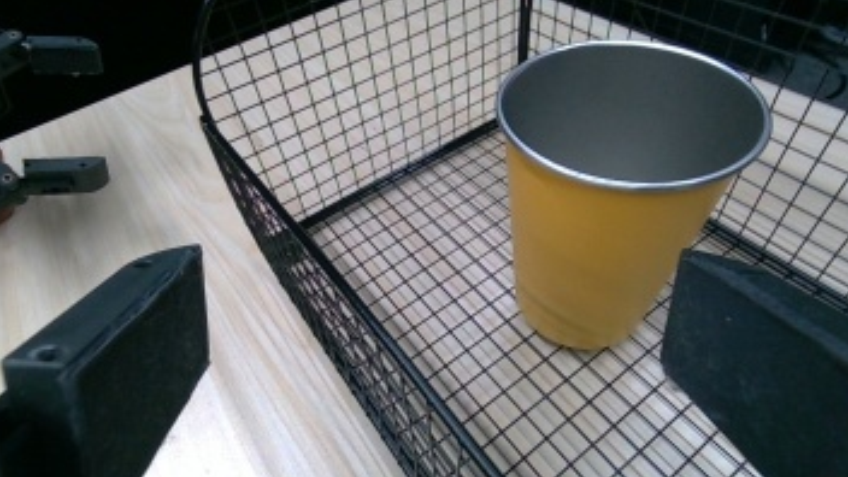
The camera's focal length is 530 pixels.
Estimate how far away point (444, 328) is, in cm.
26.2
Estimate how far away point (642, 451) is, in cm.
20.7
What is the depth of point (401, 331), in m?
0.264
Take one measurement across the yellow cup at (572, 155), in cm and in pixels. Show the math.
True span ≈ 8.2 cm
Opposite edges: (497, 101), (692, 241)
Span in pixels = √((692 - 497)² + (241 - 101)²) = 240 px
